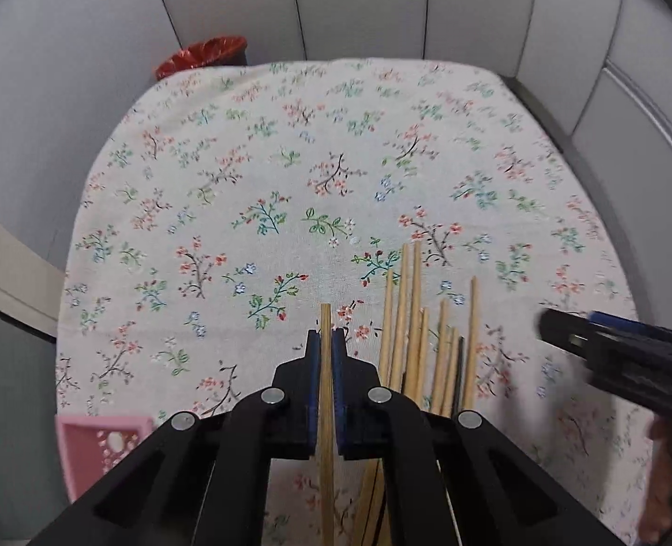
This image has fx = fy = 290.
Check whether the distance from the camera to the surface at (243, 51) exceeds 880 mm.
no
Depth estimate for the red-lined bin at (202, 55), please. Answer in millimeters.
582 mm
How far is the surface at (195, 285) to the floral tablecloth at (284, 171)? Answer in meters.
0.135 m
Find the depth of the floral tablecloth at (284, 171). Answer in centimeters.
26.3 cm
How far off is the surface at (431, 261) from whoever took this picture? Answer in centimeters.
21.6 cm
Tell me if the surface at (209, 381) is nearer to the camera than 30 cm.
yes
